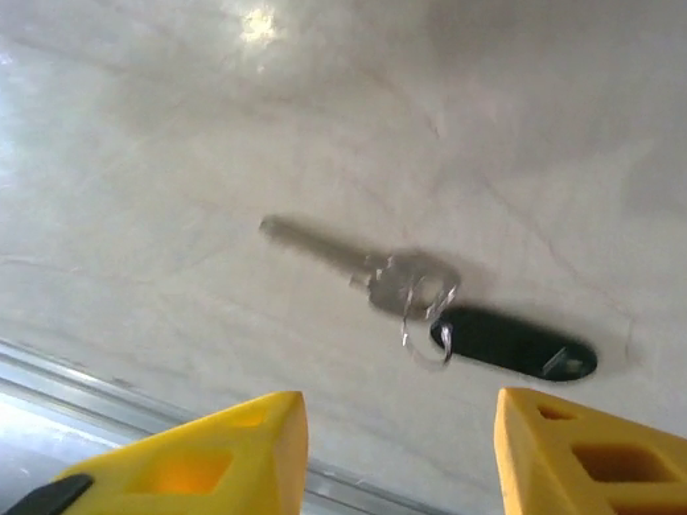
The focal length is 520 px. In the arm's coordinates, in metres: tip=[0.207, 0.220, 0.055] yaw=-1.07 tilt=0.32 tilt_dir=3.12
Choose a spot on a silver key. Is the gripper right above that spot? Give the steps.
Silver key: at (411, 284)
Going straight down, the gripper lands at: (428, 243)
Offset right in the image ~ -0.004 m
Offset up in the image ~ -0.016 m
Image right, in the arm's axes = (cos(yaw), sin(yaw)) = (cos(-1.07), sin(-1.07)) = (0.480, -0.877)
Image up, in the arm's axes = (-sin(yaw), cos(yaw)) = (0.877, 0.480)
Move = offset right * image right + offset up * image up = -0.004 * (0.480, -0.877) + (-0.016) * (0.877, 0.480) = (-0.016, -0.004) m
New position = tip + move = (0.207, 0.220) + (-0.016, -0.004) = (0.191, 0.216) m
Distance to move = sqrt((-0.016)**2 + (-0.004)**2) = 0.016 m
Lined up (within 0.02 m)? 0.016 < 0.02, so yes
